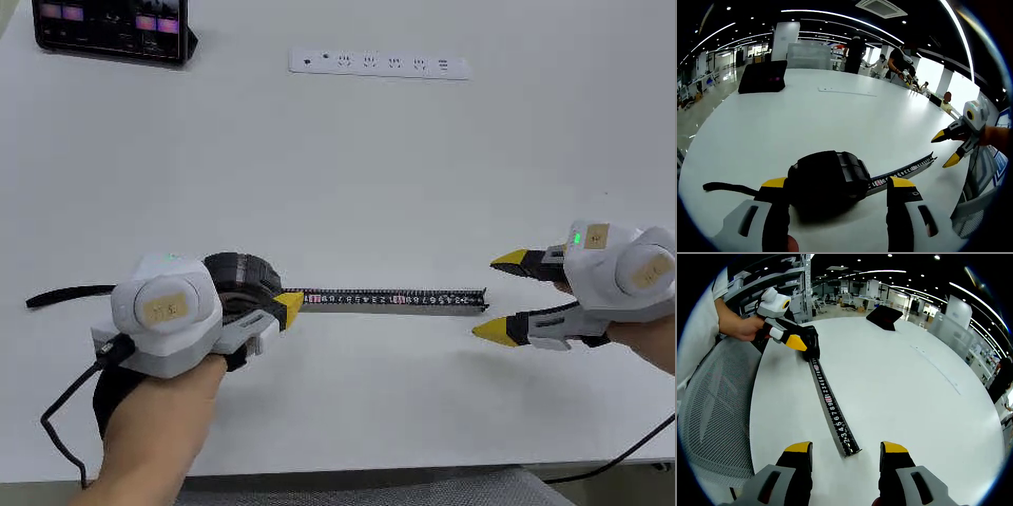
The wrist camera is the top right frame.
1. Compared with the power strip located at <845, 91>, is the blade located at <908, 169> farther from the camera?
No.
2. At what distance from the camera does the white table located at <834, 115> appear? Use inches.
12.5 inches.
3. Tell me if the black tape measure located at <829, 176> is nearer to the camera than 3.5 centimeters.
No.
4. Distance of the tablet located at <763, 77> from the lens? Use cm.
34.6 centimeters.
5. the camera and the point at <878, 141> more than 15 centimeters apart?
Yes.
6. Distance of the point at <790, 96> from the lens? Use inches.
14.2 inches.
